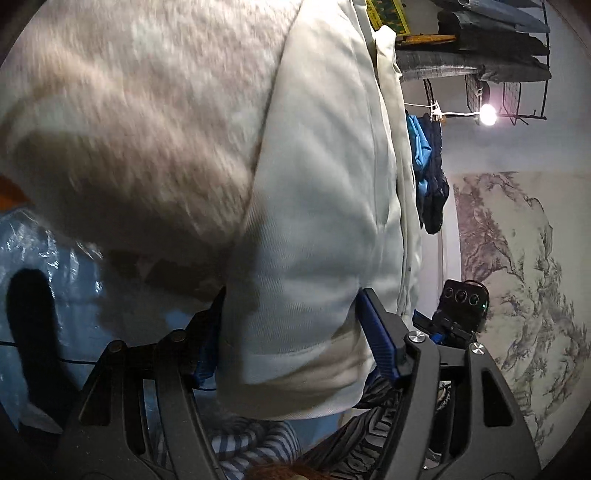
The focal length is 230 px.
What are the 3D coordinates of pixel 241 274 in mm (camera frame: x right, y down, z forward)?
(-18, 13, 73)

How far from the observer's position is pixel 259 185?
0.07 meters

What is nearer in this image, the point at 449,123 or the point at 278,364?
the point at 278,364

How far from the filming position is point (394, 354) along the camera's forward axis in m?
0.07

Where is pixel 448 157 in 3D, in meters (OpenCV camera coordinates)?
(1.168, -0.595, 1.380)

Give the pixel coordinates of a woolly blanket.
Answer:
(129, 111)

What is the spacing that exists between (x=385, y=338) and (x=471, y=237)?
4.875 feet

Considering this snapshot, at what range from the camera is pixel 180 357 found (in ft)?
0.20

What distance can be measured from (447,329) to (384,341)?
0.29m

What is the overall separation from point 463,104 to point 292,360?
1958 millimetres

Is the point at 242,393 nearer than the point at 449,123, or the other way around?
the point at 242,393

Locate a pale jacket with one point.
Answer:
(332, 207)

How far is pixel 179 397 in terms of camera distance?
0.151 ft

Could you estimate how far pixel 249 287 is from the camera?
0.238 ft

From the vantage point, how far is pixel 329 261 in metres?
0.09

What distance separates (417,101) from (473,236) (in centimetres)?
105.4

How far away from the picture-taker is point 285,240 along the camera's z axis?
73 millimetres

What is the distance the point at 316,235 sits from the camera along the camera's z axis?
0.08 m

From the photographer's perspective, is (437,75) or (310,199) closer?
(310,199)
